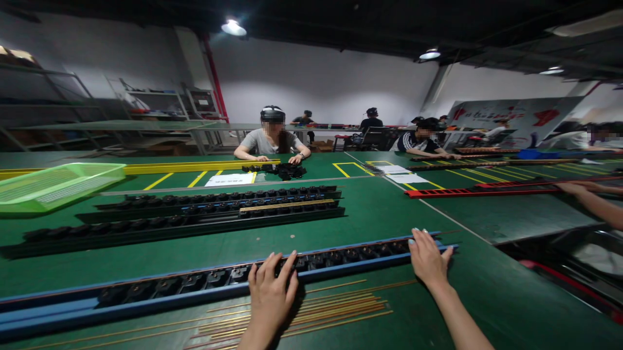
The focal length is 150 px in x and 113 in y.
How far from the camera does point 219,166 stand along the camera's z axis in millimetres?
984

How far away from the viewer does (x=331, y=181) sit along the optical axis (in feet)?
2.732

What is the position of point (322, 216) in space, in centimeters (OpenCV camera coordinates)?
(2.7, 20.1, 54.3)

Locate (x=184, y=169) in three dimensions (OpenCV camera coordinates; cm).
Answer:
(-80.3, -3.9, 93.4)

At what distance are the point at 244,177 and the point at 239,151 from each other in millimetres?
482

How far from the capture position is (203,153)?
356.6cm

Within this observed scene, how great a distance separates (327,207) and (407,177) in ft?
2.312

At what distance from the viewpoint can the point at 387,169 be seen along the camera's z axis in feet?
3.564

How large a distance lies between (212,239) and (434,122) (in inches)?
80.81

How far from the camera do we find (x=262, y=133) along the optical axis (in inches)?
50.12

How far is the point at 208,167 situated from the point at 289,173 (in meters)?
0.541

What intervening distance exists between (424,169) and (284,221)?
3.761 ft

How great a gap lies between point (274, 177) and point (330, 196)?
394 mm

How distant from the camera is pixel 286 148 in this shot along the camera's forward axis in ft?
4.675

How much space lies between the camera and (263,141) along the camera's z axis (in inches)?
53.22

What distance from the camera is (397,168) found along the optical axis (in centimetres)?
112.0

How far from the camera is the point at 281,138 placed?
4.456ft

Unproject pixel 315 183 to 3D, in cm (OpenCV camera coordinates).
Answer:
(0.1, 6.4, 79.8)
